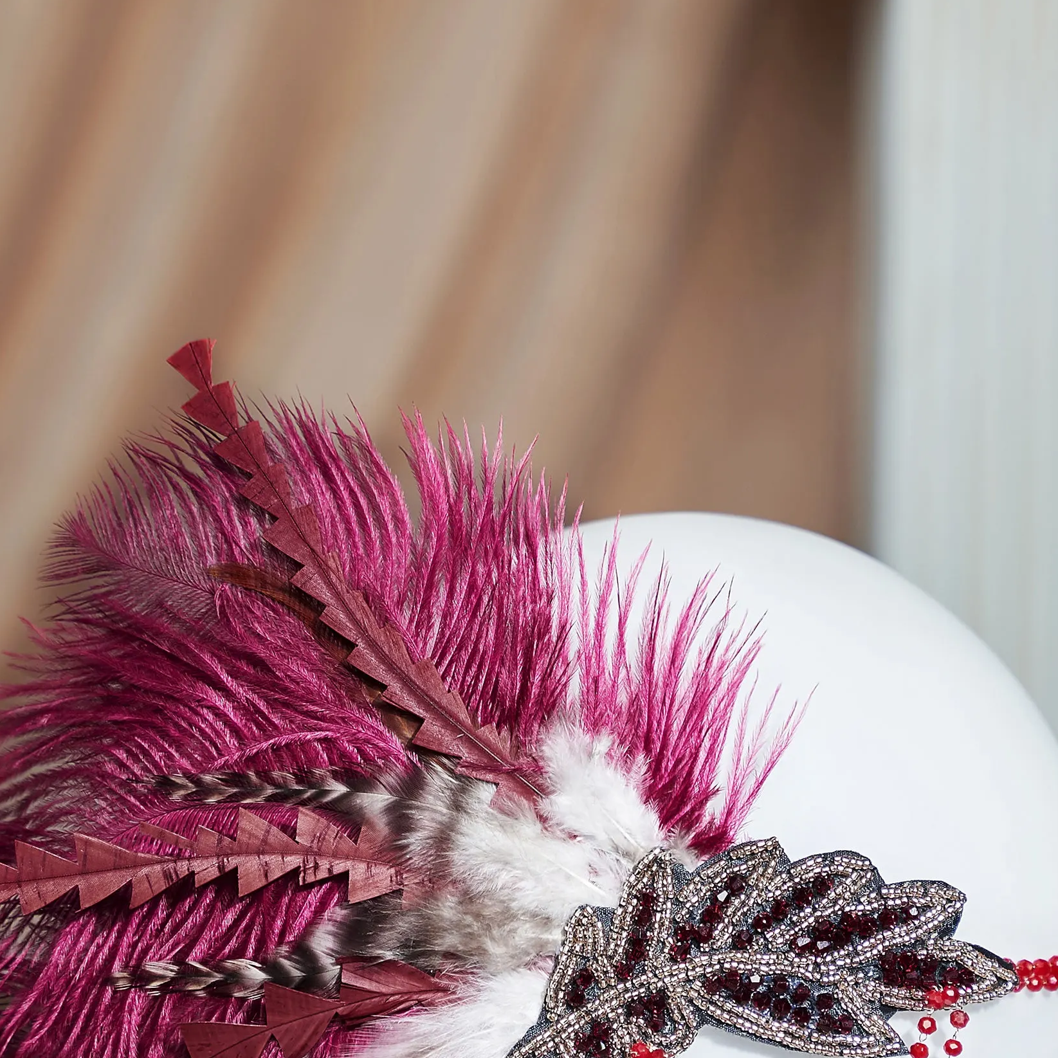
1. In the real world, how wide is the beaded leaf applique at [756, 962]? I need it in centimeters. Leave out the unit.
4.2
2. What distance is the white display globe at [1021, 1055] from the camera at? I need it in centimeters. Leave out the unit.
94.2
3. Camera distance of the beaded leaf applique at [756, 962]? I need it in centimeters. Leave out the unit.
91.2
